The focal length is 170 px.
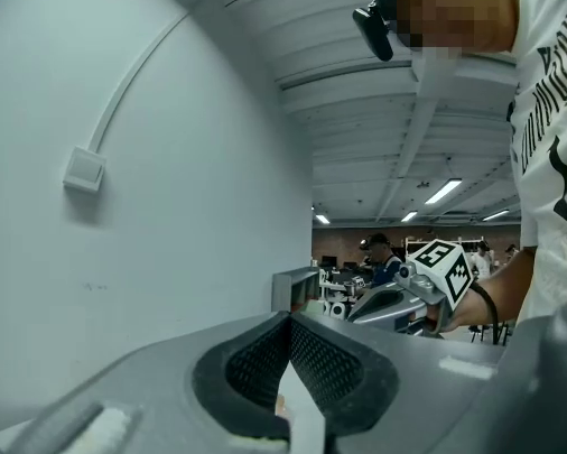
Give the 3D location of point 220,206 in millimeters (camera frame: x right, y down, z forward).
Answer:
(-277, -90, 716)

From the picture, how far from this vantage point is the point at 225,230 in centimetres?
74.6

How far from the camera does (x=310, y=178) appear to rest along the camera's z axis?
2088 millimetres

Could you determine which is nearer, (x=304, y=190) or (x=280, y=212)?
(x=280, y=212)

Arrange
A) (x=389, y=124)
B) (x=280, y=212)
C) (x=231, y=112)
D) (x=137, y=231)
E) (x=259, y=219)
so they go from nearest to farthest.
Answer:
(x=137, y=231) < (x=231, y=112) < (x=259, y=219) < (x=280, y=212) < (x=389, y=124)

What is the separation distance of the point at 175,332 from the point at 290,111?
67.50 inches

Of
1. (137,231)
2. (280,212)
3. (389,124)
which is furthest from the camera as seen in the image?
(389,124)

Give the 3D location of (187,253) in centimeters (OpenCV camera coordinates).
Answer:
(-34.3, 9.5, 55.5)

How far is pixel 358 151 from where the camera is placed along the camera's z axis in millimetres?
2234

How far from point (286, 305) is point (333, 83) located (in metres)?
1.759

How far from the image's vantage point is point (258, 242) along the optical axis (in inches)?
39.01

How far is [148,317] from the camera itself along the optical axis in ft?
1.293

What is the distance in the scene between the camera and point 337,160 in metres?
2.532

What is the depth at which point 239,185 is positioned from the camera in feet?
2.737

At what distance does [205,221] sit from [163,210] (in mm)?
184

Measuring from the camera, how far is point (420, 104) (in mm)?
1123

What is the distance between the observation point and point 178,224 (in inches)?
20.77

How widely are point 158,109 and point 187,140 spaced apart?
0.153 metres

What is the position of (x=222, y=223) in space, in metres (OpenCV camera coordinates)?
(-0.270, -0.016, 0.724)

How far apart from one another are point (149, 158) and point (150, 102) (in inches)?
7.65

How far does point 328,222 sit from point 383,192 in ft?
7.169

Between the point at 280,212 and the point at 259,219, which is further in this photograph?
the point at 280,212
